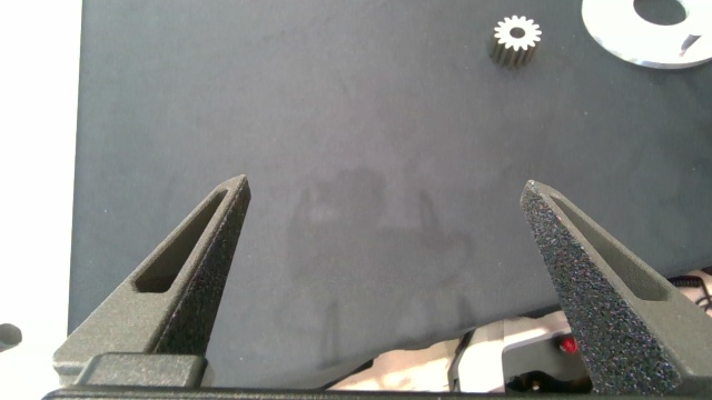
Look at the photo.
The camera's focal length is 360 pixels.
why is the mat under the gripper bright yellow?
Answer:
It isn't yellow, the surface under the gripper is dark grey.
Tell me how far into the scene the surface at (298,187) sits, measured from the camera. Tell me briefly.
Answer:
13.2 inches or so.
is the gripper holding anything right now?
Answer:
No, there's nothing between the fingers.
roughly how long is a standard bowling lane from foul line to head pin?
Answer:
It's 60 feet, or about 18.3 metres.
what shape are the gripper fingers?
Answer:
They're tapered wedges that narrow to a tip, each with a slot cut into it.
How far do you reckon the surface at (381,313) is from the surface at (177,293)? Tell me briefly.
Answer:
My estimate is 9.2 inches.
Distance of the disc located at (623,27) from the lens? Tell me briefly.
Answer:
It's about 13.8 inches away.
